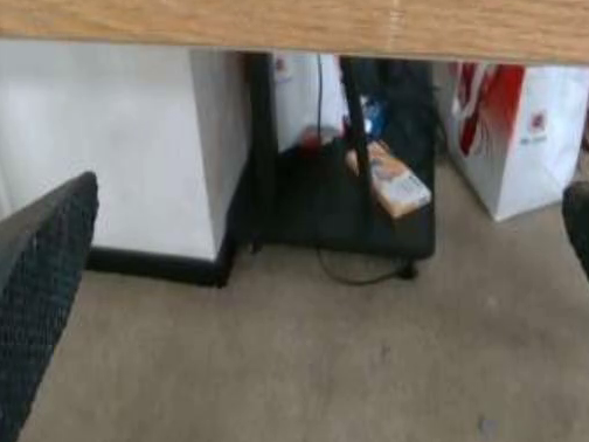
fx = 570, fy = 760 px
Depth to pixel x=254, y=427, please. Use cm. That's 98.9cm.
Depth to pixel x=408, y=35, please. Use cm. That's 16.1cm.
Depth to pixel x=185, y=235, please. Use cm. That's 116.1cm.
